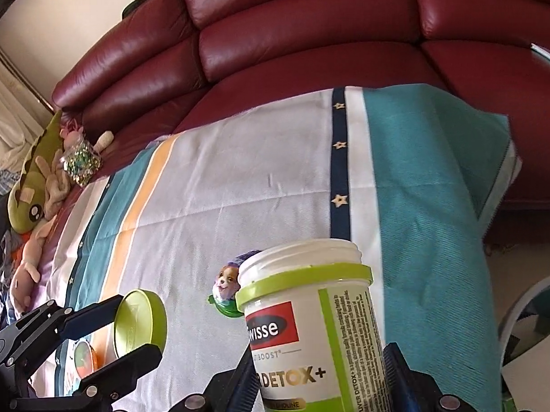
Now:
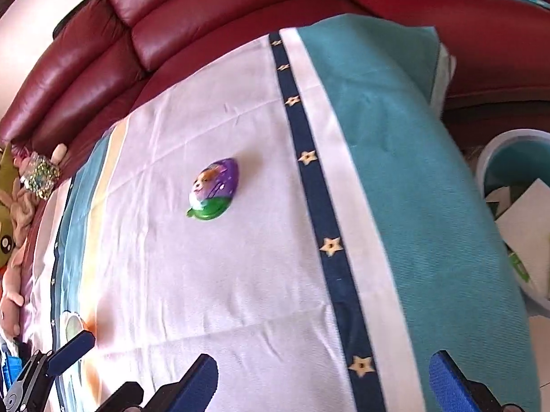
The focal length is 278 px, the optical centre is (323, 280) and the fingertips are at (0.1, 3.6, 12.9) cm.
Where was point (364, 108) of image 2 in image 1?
[413, 237]
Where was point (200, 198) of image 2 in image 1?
[223, 296]
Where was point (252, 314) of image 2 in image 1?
out of view
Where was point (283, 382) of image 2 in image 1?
out of view
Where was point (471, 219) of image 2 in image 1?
[478, 399]
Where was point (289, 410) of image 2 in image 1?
out of view
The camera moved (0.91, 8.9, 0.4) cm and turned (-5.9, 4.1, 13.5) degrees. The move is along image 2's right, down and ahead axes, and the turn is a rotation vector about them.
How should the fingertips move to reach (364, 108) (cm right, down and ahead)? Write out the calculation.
Same point in image 1: (413, 237)
Lens distortion: too large to triangulate
Depth by eye ~ 22.7 cm
Right of the camera ~ 4.0 cm
Down from the camera ~ -16.6 cm
From the fingertips = (right, down, depth) - fingertips = (4.0, -16.6, 22.7) - (0.1, 3.6, 12.9) = (3.9, -20.2, 9.8) cm
Is that point where the fingertips would close? no
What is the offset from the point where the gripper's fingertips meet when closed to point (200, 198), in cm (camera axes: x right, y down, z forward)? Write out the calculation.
Same point in image 1: (223, 296)
Lens distortion: too large to triangulate
Depth by eye ~ 23.0 cm
Right of the camera ~ -11.3 cm
Down from the camera ~ -7.6 cm
From the fingertips = (right, down, depth) - fingertips = (-11.3, -7.6, 23.0) - (0.1, 3.6, 12.9) = (-11.4, -11.2, 10.1) cm
Is that point where the fingertips would close? no
